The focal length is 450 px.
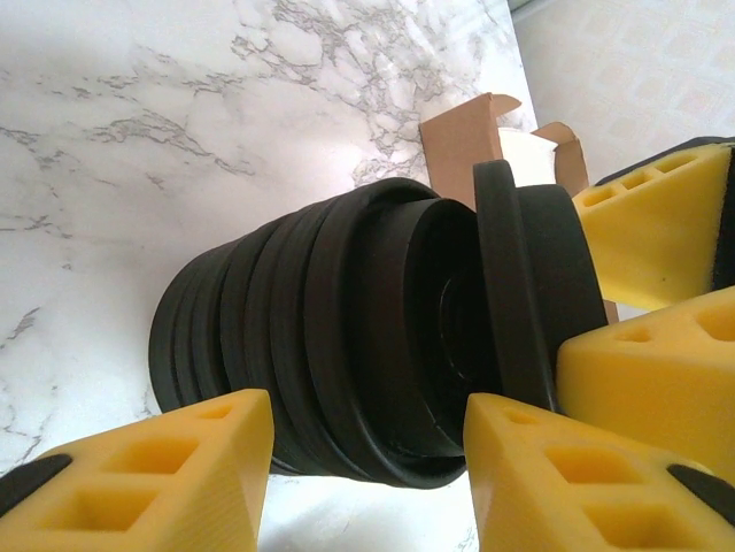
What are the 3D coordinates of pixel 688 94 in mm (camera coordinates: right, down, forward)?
(370, -205, 511)

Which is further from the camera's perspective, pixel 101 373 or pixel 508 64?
pixel 508 64

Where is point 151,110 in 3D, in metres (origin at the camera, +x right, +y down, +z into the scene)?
(-0.082, -0.062, 0.170)

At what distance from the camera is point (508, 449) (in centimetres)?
6.9

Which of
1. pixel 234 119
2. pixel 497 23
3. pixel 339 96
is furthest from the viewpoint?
pixel 497 23

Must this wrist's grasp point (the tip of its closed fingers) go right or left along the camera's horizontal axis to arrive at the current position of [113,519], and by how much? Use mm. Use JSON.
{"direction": "left", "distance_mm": 35}

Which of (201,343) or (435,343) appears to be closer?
(435,343)

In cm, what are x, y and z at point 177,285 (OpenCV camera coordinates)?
(-6.6, 0.4, 15.6)

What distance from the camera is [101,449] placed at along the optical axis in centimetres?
6.6

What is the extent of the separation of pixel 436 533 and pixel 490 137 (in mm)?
240

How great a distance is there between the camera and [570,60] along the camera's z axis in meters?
0.582

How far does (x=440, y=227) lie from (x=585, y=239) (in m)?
0.036

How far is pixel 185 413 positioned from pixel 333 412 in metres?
0.036

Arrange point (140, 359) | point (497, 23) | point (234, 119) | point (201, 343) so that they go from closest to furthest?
1. point (201, 343)
2. point (140, 359)
3. point (234, 119)
4. point (497, 23)

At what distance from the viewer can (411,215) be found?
0.112m

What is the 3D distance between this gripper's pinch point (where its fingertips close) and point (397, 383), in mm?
9

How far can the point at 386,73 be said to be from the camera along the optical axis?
11.94 inches

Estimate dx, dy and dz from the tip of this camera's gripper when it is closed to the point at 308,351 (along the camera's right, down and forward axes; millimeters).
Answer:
(-14, -12, 9)

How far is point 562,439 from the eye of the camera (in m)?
0.071

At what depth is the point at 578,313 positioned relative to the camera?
87 millimetres

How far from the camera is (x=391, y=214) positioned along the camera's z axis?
116 millimetres

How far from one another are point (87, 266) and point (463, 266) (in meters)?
0.118

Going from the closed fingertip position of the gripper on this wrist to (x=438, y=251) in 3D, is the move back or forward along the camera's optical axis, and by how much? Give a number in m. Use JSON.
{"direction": "forward", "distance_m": 0.020}

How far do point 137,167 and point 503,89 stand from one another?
42.0cm

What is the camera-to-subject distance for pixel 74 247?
0.141m

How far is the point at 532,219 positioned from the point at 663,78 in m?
0.572
